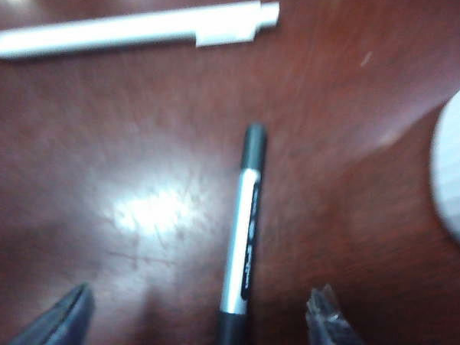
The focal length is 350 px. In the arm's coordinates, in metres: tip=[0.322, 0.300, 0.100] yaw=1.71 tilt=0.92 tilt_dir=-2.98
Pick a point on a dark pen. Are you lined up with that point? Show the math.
Dark pen: pixel (242, 230)
Going straight down, the gripper lands at: (212, 295)
Error right in the picture ≈ 0.012 m
Error up in the picture ≈ 0.026 m
Picture right, in the arm's axes = (cos(yaw), sin(yaw)) = (cos(1.71), sin(1.71)) = (-0.139, 0.990)
Picture up, in the arm's axes = (-sin(yaw), cos(yaw)) = (-0.990, -0.139)
Move = error right × picture right + error up × picture up = 0.012 × (-0.139, 0.990) + 0.026 × (-0.990, -0.139) = (-0.027, 0.008) m
Target = tip + move = (0.322, 0.300) + (-0.027, 0.008) = (0.295, 0.308) m
Distance to move = √((-0.027)² + 0.008²) = 0.028 m
Lined up (within 0.02 m)? 0.028 ≥ 0.02, so no
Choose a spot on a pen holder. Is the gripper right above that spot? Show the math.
Pen holder: pixel (455, 177)
Going straight down, the gripper lands at: (212, 295)
Error right in the picture ≈ 0.092 m
Error up in the picture ≈ 0.044 m
Picture right, in the arm's axes = (cos(yaw), sin(yaw)) = (cos(1.71), sin(1.71)) = (-0.139, 0.990)
Picture up, in the arm's axes = (-sin(yaw), cos(yaw)) = (-0.990, -0.139)
Move = error right × picture right + error up × picture up = 0.092 × (-0.139, 0.990) + 0.044 × (-0.990, -0.139) = (-0.056, 0.085) m
Target = tip + move = (0.322, 0.300) + (-0.056, 0.085) = (0.266, 0.385) m
Distance to move = √((-0.056)² + 0.085²) = 0.102 m
Lined up (within 0.02 m)? 0.102 ≥ 0.02, so no
